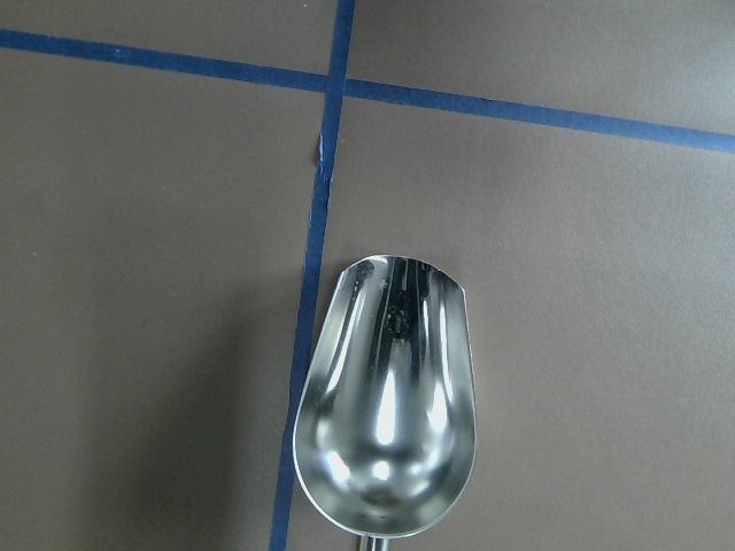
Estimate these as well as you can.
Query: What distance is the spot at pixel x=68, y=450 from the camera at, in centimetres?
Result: 31.2 cm
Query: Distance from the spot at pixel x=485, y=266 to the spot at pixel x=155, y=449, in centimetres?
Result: 22.4 cm
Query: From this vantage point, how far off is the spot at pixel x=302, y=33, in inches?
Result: 11.8 in
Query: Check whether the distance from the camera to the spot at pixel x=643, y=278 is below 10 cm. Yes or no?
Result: no
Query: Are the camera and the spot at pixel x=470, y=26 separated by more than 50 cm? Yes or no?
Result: no
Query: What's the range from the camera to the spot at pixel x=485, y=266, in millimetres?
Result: 316 mm
